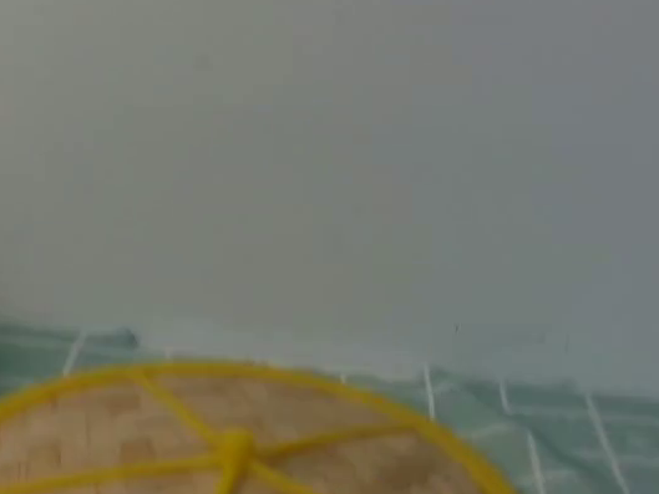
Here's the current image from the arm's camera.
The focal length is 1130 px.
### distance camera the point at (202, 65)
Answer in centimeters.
55.2 cm.

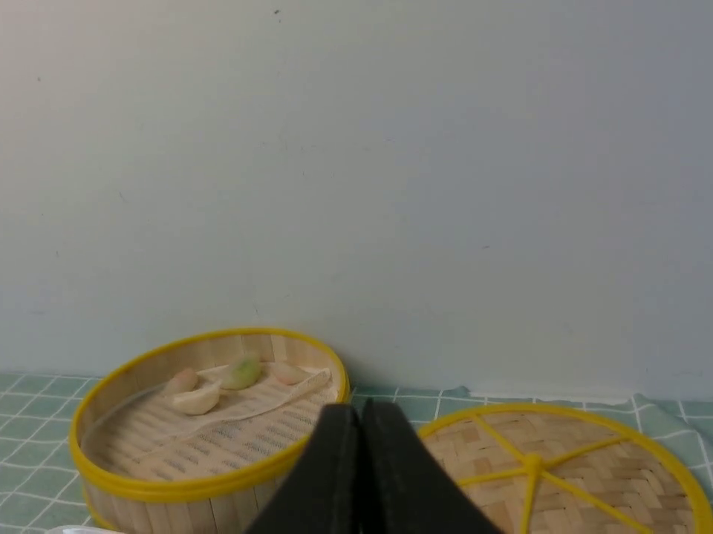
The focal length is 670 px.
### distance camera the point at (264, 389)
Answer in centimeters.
71.2 cm.

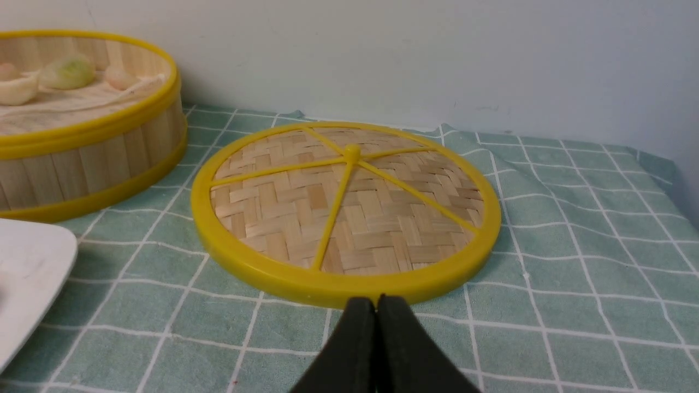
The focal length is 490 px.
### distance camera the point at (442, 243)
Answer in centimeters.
36.1 cm.

